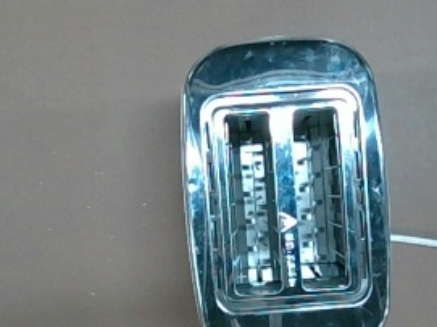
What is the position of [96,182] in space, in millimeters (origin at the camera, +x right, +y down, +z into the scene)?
(-129, 21, 668)

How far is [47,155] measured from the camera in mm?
672

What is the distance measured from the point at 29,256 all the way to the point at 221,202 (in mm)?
282

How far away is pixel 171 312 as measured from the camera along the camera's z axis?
2.155 feet

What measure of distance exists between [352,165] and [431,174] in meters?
0.21

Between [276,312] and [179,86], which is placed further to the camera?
[179,86]

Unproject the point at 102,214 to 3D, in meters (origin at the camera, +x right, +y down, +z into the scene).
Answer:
(-0.122, 0.055, 0.666)

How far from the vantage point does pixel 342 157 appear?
47.6cm

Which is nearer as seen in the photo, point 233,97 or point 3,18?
point 233,97

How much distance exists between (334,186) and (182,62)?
0.24m

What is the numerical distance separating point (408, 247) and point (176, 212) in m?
0.25

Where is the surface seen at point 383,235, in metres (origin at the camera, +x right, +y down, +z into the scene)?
(0.126, 0.056, 0.470)

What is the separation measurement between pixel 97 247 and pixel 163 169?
0.355 ft

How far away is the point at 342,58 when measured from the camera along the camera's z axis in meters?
0.47

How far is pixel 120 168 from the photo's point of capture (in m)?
0.67

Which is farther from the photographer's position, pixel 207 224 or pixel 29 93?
pixel 29 93

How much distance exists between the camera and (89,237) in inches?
26.21

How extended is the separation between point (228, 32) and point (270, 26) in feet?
0.14

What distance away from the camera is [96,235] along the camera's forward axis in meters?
0.67

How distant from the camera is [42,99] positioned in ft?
2.21

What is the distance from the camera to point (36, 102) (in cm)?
67.5
